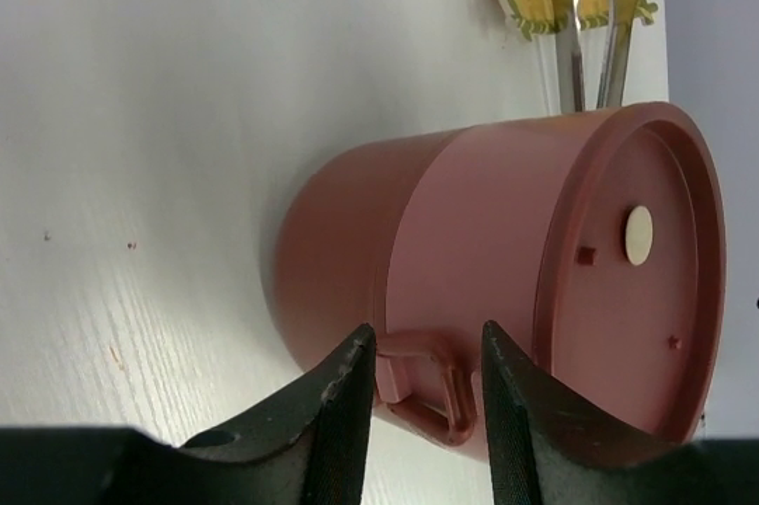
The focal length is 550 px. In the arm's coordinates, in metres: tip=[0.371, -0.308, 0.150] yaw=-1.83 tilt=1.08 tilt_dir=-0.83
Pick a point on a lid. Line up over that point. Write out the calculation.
Lid: at (632, 277)
Spot straight below the gripper: (208, 301)
Error right in the picture ≈ 0.088 m
Error up in the picture ≈ 0.013 m
Picture right, in the arm's axes = (cos(yaw), sin(yaw)) = (cos(-1.83), sin(-1.83)) = (-0.256, -0.967)
Picture up, in the arm's axes = (-sin(yaw), cos(yaw)) = (0.967, -0.256)
Move = error right × picture right + error up × picture up = 0.088 × (-0.256, -0.967) + 0.013 × (0.967, -0.256) = (-0.010, -0.088) m
Target = tip + move = (0.371, -0.308) + (-0.010, -0.088) = (0.361, -0.396) m
Distance to move = √((-0.010)² + (-0.088)²) = 0.089 m
Lined up before moving (within 0.02 m)? 0.089 ≥ 0.02, so no
